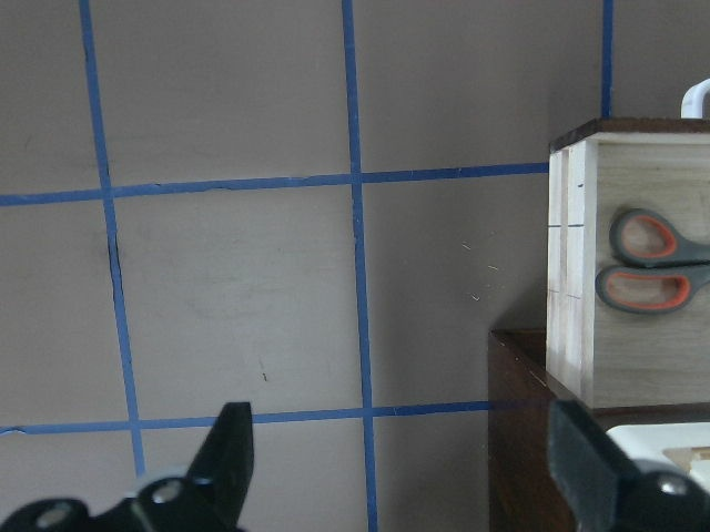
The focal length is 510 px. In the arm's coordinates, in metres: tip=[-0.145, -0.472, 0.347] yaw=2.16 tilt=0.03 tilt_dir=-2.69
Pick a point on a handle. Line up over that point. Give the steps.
Handle: at (661, 290)
Where the gripper would land: (369, 297)
Gap right in the picture: about 0.215 m
Gap up in the picture: about 0.019 m
Picture right, in the arm's axes = (cos(yaw), sin(yaw)) = (cos(2.16), sin(2.16)) = (-0.556, 0.831)
Picture up, in the arm's axes = (-sin(yaw), cos(yaw)) = (-0.831, -0.556)
Move = gap right * picture right + gap up * picture up = 0.215 * (-0.556, 0.831) + 0.019 * (-0.831, -0.556) = (-0.135, 0.168) m
New position = tip + move = (-0.145, -0.472) + (-0.135, 0.168) = (-0.280, -0.304) m
Length of the move = sqrt((-0.135)^2 + 0.168^2) = 0.216 m
Lined up before the move (within 0.02 m)? 0.216 >= 0.02, so no
